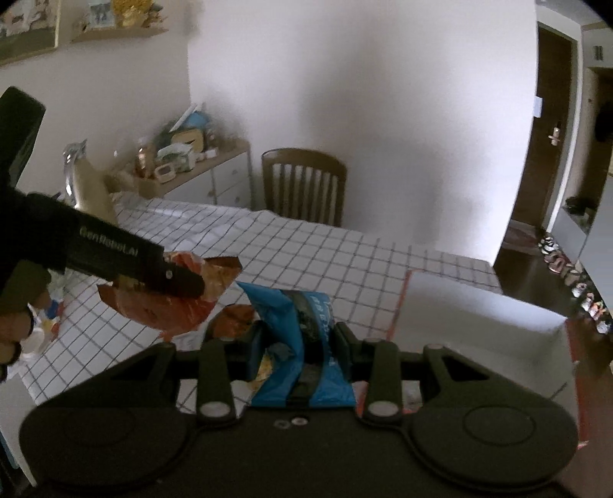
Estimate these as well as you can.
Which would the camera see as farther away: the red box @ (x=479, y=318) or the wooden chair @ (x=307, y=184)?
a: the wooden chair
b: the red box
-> a
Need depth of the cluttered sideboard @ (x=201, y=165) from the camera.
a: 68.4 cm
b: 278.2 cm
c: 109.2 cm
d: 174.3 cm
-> c
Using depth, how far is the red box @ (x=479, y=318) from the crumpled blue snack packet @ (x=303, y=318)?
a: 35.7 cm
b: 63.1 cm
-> a
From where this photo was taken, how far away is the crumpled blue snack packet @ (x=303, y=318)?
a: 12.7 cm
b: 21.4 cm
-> a
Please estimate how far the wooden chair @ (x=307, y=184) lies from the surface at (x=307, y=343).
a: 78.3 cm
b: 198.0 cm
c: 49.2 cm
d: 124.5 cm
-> d
